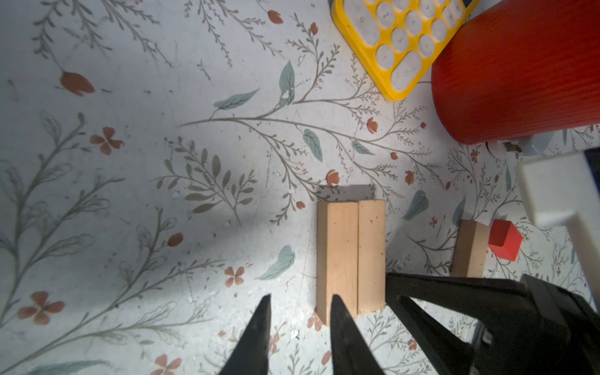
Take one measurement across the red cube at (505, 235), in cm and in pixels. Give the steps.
True size: about 3.9 cm
Opposite edges: (499, 257), (510, 221)
Size in the image = sqrt((510 - 499)^2 + (257 - 221)^2) = 38 px
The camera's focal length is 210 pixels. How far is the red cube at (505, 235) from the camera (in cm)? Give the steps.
Depth = focal length * true size / size in the image = 210 * 3.9 / 38 = 21.6 cm
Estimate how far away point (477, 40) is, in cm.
16.2
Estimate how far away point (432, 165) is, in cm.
19.5
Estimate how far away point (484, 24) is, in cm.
16.1
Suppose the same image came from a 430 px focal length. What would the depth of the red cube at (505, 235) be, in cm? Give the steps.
Depth = focal length * true size / size in the image = 430 * 3.9 / 38 = 44.1 cm
